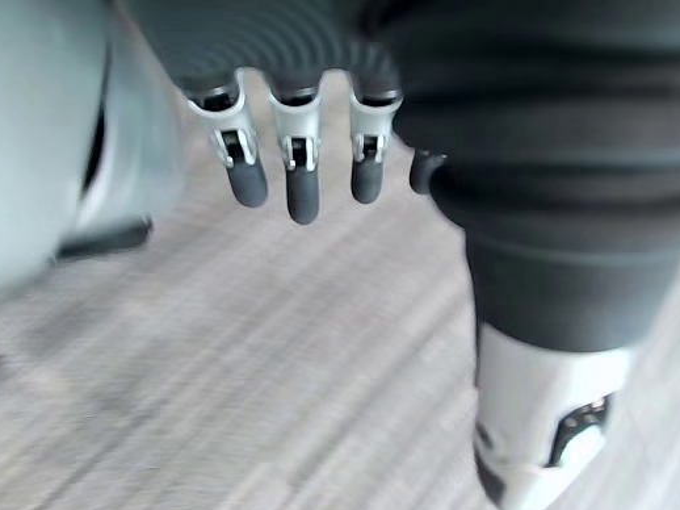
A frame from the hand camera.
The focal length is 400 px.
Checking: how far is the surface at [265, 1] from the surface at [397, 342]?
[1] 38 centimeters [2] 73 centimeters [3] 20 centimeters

2

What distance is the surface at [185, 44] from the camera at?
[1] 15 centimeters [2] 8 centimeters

1

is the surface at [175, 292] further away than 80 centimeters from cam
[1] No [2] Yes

1

